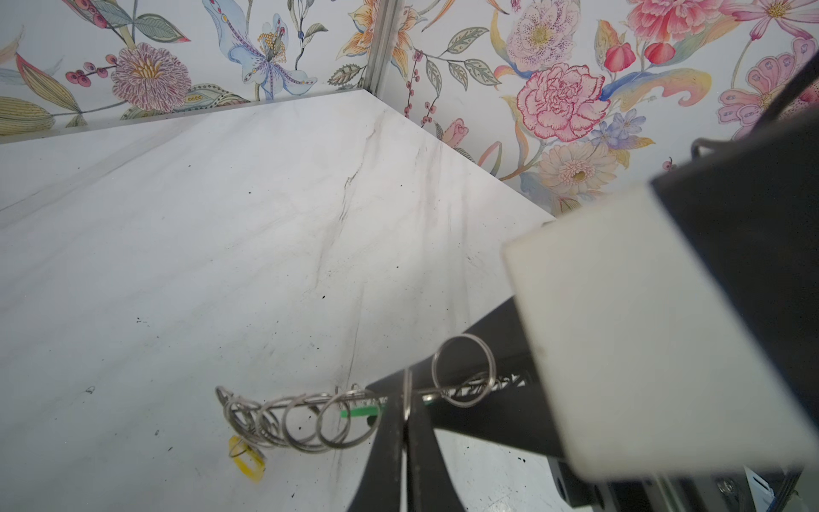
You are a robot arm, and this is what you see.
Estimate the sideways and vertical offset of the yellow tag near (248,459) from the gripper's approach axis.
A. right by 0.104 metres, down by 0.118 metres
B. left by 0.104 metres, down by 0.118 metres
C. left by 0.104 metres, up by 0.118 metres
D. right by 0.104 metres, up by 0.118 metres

B. left by 0.104 metres, down by 0.118 metres

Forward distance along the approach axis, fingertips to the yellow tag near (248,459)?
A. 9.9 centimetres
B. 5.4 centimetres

B. 5.4 centimetres

